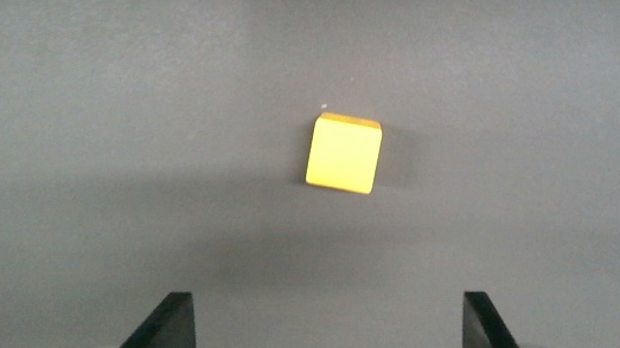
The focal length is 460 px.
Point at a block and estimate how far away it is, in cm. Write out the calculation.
Location: (344, 150)
Opposite edges: (312, 147), (377, 158)
Size in pixels = sqrt((377 - 312)^2 + (158 - 147)^2) = 66 px
True size: about 4.9 cm
Distance from the camera = focal length * true size / size in pixels = 460 * 4.9 / 66 = 34.2 cm
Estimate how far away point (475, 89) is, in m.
0.380
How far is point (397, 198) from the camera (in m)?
0.396
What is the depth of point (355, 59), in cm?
37.8
